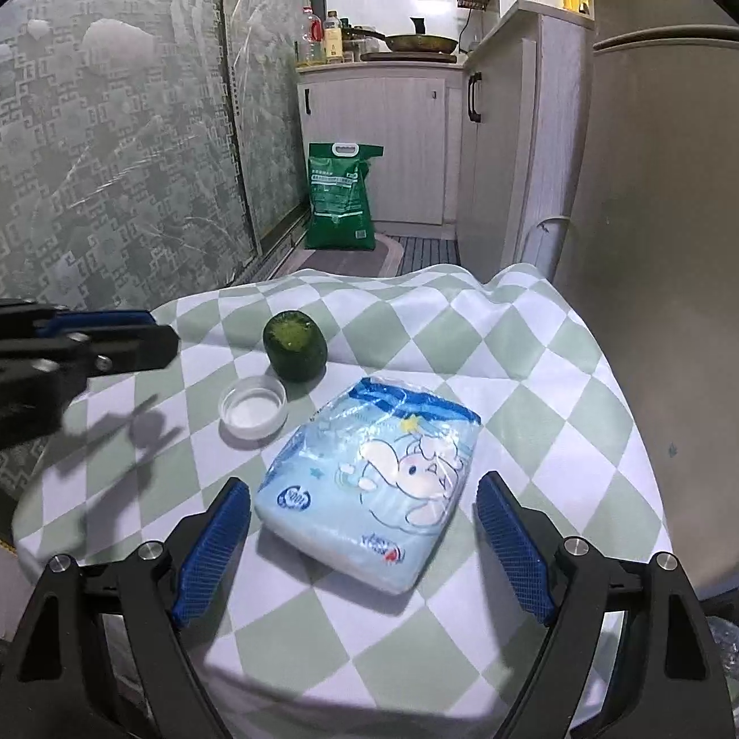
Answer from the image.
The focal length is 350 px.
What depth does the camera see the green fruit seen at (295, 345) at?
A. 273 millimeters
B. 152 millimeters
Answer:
B
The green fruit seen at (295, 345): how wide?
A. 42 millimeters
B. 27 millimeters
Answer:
B
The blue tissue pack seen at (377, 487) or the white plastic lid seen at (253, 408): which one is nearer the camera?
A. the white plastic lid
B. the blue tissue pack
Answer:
B
